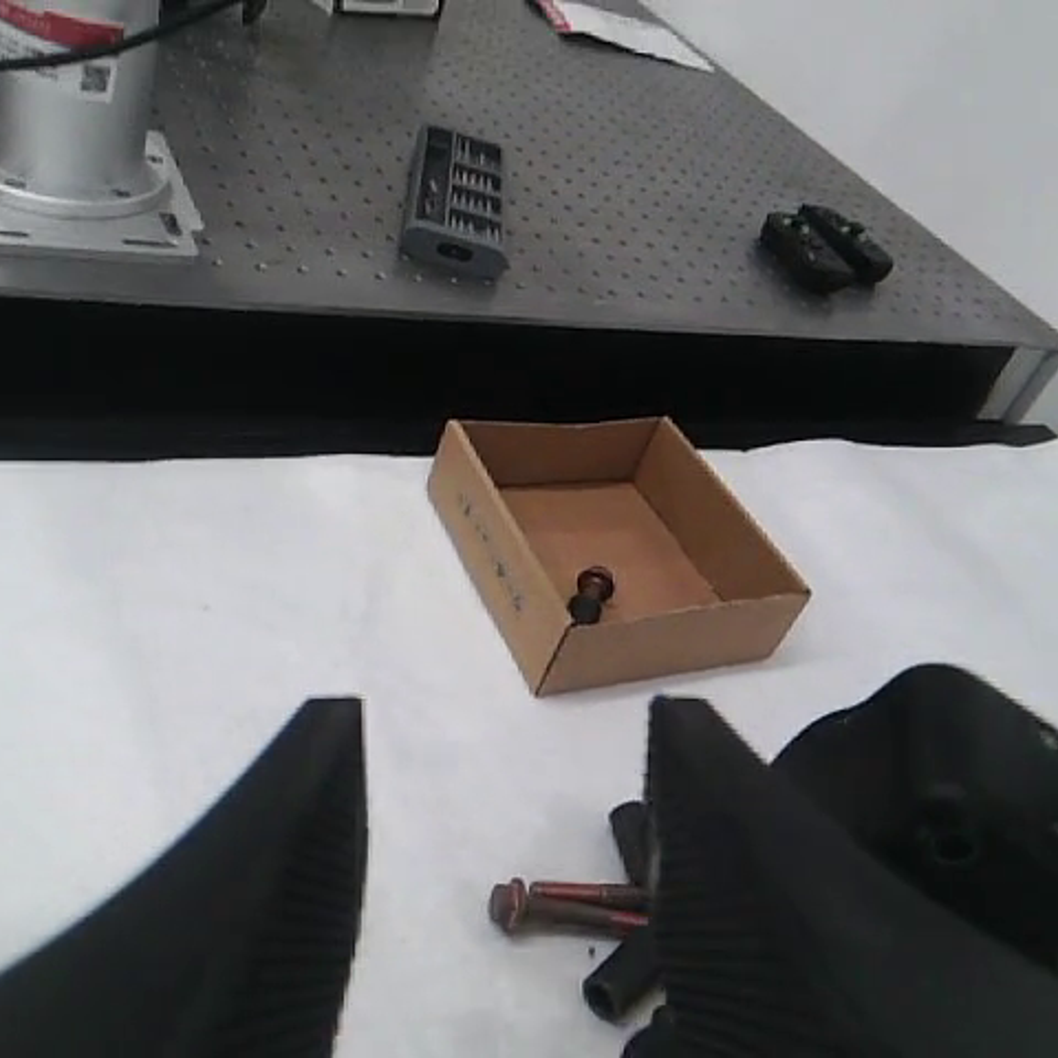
(1) Fingers open to 10 inches. Is the cardboard box at pixel (541,501) too wide for them? Yes or no?
Solution: No.
(2) Which horizontal direction in the frame leads the copper bolt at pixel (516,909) to the white cloth at pixel (45,655)?
Solution: Left.
(3) On the image's horizontal axis, does the cardboard box at pixel (541,501) fall left or right of the white cloth at pixel (45,655)?
Solution: Right.
(4) i need to know: does the cardboard box at pixel (541,501) go farther from the camera or closer to the camera when it's moved to the copper bolt?
Solution: Closer.
(5) In the frame, which way do you look from the cardboard box at pixel (541,501) to find the copper bolt: down or up?
Solution: Down.
(6) Vertically in the image, from the white cloth at pixel (45,655) to the copper bolt: up or down?
Solution: Down.
